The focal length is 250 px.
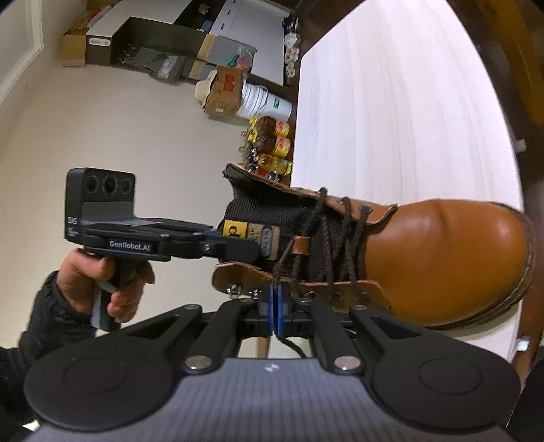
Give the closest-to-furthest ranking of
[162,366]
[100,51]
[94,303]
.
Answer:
[162,366]
[94,303]
[100,51]

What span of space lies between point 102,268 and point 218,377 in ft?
0.555

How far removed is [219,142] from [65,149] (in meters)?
1.246

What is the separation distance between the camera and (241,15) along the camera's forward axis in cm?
195.1

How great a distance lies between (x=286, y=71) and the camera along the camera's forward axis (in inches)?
78.02

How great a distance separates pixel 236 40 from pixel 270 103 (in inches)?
31.05

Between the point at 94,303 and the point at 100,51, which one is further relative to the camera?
the point at 100,51

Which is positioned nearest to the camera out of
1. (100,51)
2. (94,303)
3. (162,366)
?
(162,366)

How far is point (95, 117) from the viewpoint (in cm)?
145.7

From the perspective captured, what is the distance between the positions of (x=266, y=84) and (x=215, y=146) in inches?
27.83

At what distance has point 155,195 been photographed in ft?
5.262

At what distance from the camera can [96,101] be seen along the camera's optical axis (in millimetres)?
1470

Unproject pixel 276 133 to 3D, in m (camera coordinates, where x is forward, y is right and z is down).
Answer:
(1.755, 0.014, -0.725)

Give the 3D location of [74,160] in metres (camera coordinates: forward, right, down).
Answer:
(1.345, -1.437, -0.519)

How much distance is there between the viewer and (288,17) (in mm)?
2190

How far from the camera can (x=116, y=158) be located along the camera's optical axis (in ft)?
4.946

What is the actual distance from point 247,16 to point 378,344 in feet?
10.046

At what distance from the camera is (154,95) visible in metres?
1.720

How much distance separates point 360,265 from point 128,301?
0.194 meters

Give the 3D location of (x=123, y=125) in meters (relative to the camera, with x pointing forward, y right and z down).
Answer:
(1.566, -1.154, -0.816)

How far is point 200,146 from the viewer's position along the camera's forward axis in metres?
1.827

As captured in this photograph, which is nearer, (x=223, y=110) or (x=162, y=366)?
(x=162, y=366)
